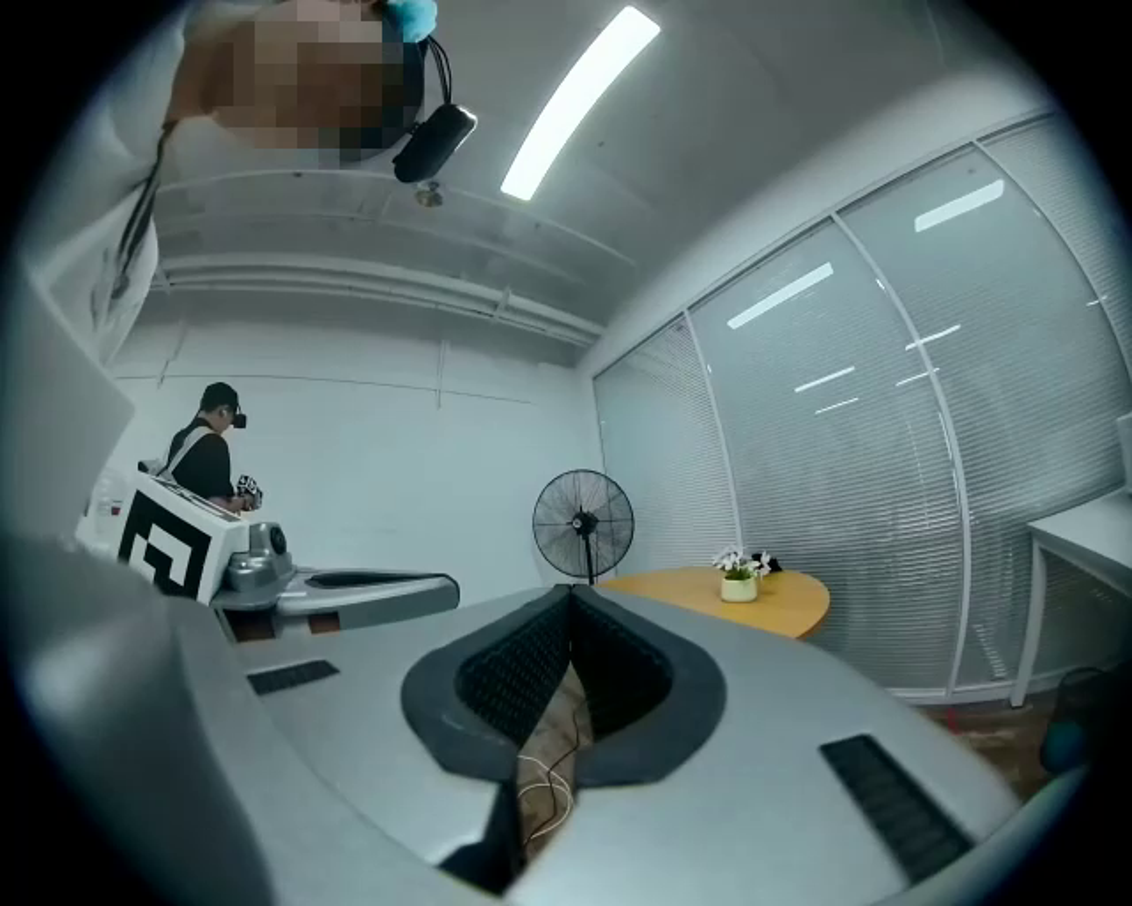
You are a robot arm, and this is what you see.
> The fan — how wide is it in reality? Measure in metres. Return JSON.
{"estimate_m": 0.78}
> How far is the fan from where the picture was taken? Measure in metres. Return JSON.
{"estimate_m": 1.94}
